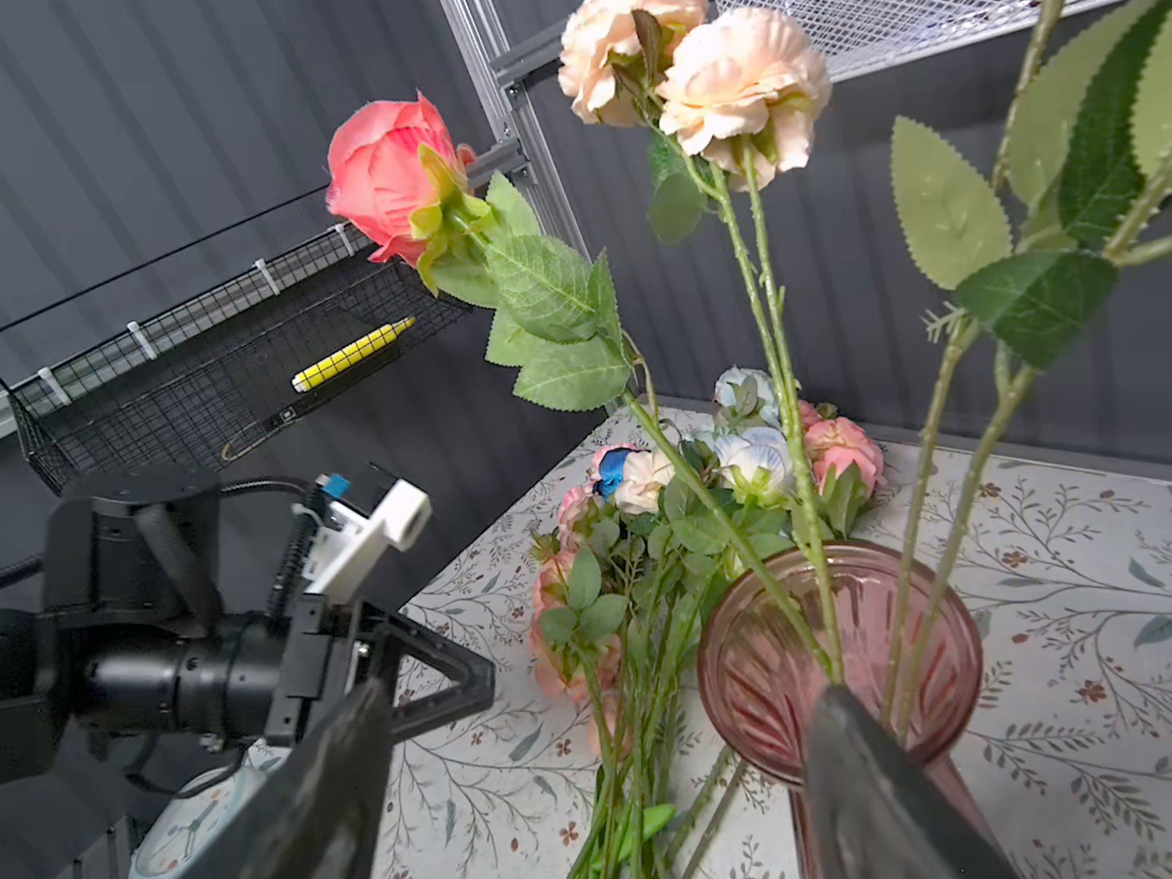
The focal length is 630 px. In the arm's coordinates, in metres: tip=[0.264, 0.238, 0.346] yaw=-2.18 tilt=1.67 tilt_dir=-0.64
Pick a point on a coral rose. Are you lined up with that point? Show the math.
Coral rose: at (389, 171)
Going straight down, the gripper lands: below the picture
Error right in the picture: about -0.066 m
Error up in the picture: about 0.222 m
Picture right, in the arm's axes = (cos(yaw), sin(yaw)) = (cos(-2.18), sin(-2.18)) = (-0.572, -0.820)
Picture up, in the arm's axes = (-sin(yaw), cos(yaw)) = (0.820, -0.572)
Move = error right * picture right + error up * picture up = -0.066 * (-0.572, -0.820) + 0.222 * (0.820, -0.572) = (0.220, -0.073) m
New position = tip + move = (0.264, 0.238) + (0.220, -0.073) = (0.484, 0.165) m
Distance to move = sqrt(0.220^2 + (-0.073)^2) = 0.232 m
Lined up (within 0.02 m)? 0.232 >= 0.02, so no
